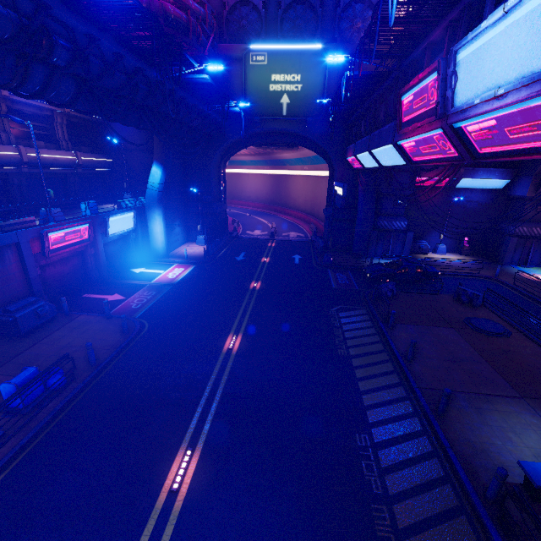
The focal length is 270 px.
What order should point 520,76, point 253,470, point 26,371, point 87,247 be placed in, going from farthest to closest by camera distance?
point 87,247 → point 26,371 → point 253,470 → point 520,76

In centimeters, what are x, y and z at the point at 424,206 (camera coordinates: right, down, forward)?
(1645, -681, 2884)

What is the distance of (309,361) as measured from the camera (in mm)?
12312

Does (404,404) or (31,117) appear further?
(31,117)

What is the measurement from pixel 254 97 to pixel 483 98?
23.9m

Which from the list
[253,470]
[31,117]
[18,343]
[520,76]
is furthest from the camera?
[31,117]

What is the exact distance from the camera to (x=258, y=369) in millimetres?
11680

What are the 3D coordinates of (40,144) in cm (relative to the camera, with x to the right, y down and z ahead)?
(-1779, -980, 2097)

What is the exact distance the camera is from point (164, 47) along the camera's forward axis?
937cm

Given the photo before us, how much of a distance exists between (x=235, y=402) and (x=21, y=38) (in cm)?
1323

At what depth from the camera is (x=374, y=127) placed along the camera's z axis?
56.4 ft

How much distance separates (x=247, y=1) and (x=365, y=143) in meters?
20.1

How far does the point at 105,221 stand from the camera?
19.6 meters

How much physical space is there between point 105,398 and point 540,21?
592 inches

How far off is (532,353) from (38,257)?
85.4 feet

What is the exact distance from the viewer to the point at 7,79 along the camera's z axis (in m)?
8.92

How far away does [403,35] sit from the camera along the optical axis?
9.78 metres

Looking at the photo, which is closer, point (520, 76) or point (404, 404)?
point (520, 76)

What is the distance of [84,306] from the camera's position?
16.5 meters

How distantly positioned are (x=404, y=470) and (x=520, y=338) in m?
11.5

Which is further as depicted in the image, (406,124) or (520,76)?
(406,124)

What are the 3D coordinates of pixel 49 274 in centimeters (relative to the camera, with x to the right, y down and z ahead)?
(-1353, 23, 1656)

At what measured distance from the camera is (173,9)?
1811 centimetres
